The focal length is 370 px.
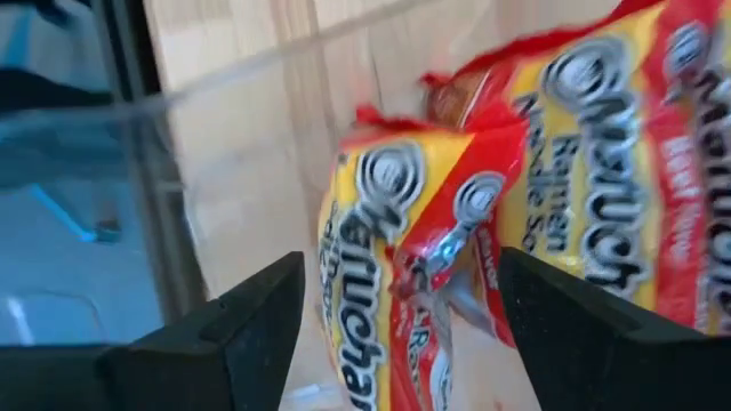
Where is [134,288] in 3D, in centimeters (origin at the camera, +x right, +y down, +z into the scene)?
(-13.5, 4.8, 21.6)

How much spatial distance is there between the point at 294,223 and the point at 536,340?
0.476 feet

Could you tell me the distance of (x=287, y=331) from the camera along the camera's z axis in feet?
0.28

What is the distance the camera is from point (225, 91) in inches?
8.04

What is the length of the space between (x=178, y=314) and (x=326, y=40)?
17.6 centimetres

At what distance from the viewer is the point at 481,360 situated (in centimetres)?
20.2

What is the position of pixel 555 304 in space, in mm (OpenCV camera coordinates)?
(41, 21, 80)

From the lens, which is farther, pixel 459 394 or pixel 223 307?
pixel 459 394

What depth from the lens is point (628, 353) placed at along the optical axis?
6.1 centimetres

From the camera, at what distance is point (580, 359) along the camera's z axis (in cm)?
7.2

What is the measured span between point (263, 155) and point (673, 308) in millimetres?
184

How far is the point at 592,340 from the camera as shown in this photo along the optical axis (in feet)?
0.23

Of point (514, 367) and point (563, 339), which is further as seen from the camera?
point (514, 367)

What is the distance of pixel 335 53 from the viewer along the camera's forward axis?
0.20 metres

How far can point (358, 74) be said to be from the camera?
19.8 centimetres

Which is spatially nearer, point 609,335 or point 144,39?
point 609,335

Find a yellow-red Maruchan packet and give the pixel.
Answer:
[400,274]

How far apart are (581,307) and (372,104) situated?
0.15 meters
